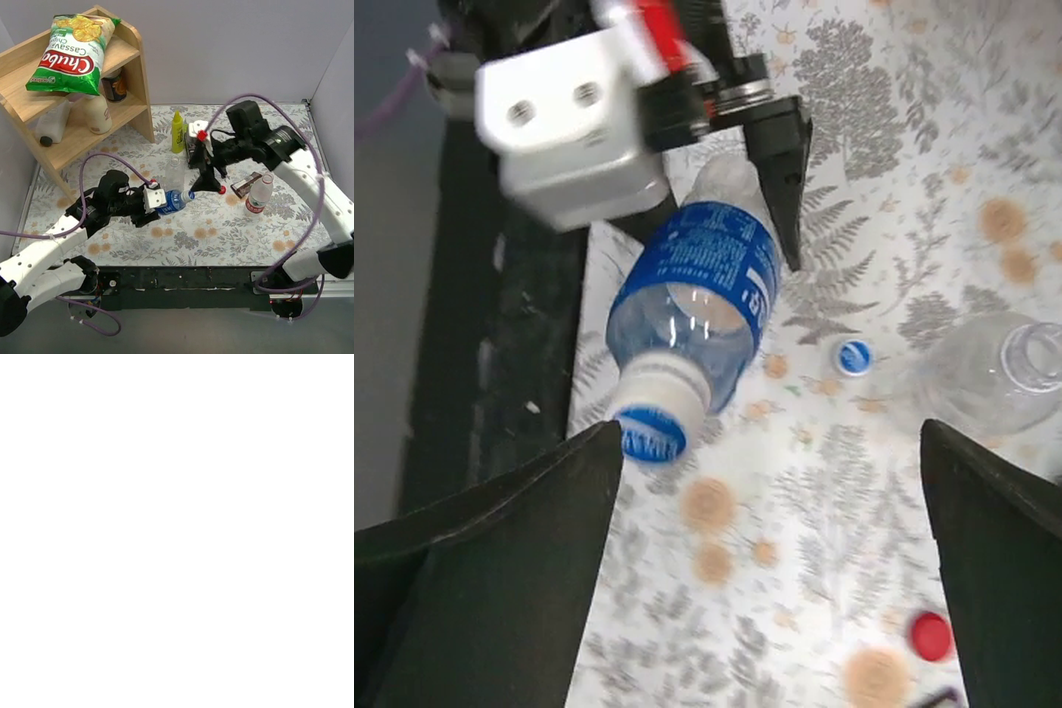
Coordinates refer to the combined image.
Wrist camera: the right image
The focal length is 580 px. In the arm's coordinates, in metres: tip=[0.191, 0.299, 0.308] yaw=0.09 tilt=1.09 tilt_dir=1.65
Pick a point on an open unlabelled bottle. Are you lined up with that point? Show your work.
Open unlabelled bottle: at (1010, 362)
Where the gripper would land, going straight down: (769, 472)
Error right in the picture: about 0.104 m
Error up in the picture: about 0.040 m
Picture right, in the arm's axes = (cos(yaw), sin(yaw)) = (cos(0.09), sin(0.09)) = (0.996, 0.090)
Picture up, in the arm's axes = (-sin(yaw), cos(yaw)) = (-0.090, 0.996)
Move = error right * picture right + error up * picture up = 0.104 * (0.996, 0.090) + 0.040 * (-0.090, 0.996) = (0.100, 0.049) m
Goal = tip + move = (0.191, 0.299) + (0.100, 0.049) = (0.291, 0.348) m
Distance to move = sqrt(0.100^2 + 0.049^2) = 0.111 m
Lined up (within 0.02 m)? 0.111 >= 0.02, so no
